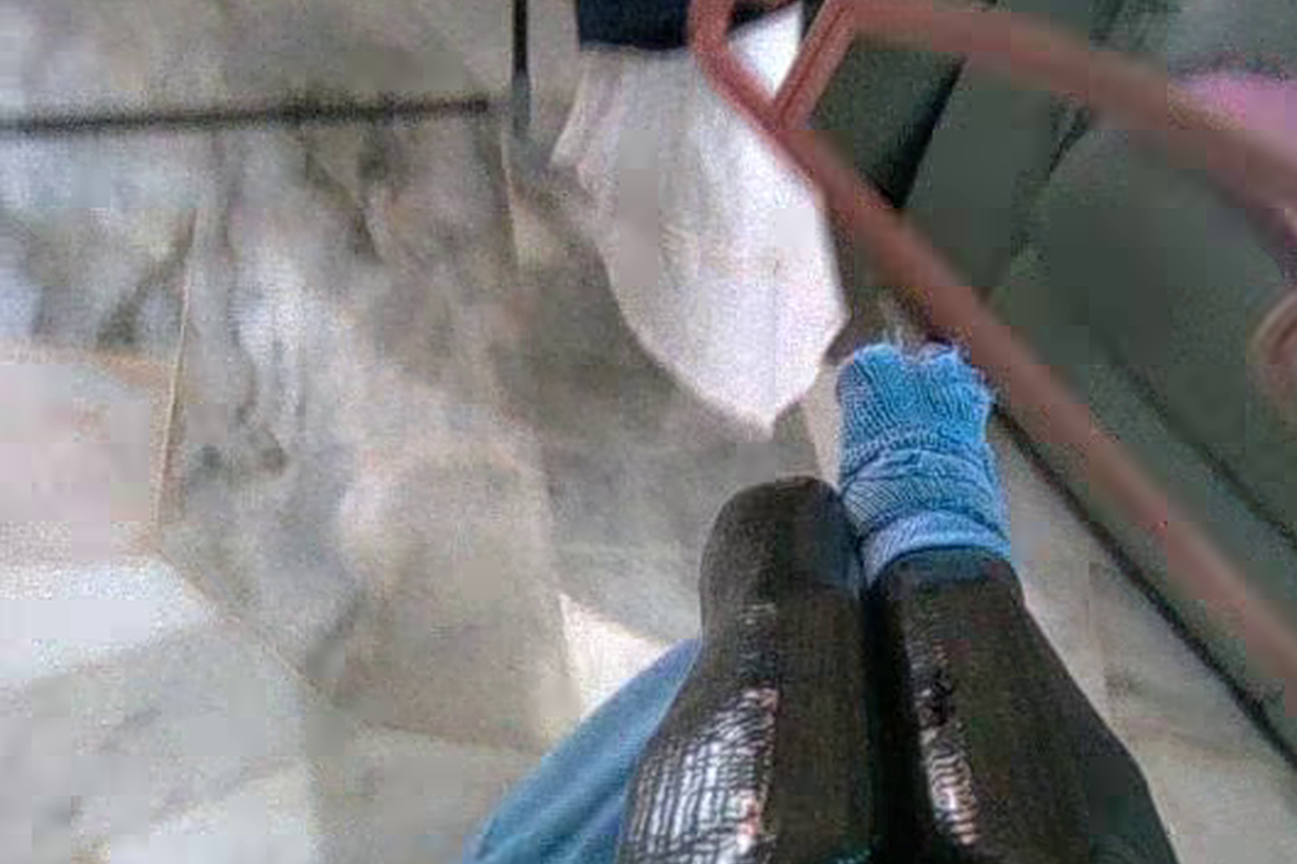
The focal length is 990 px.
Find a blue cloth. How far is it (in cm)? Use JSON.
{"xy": [918, 480], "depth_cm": 9.2}
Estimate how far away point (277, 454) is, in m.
0.846
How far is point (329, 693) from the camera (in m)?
0.753
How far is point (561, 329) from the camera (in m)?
1.056
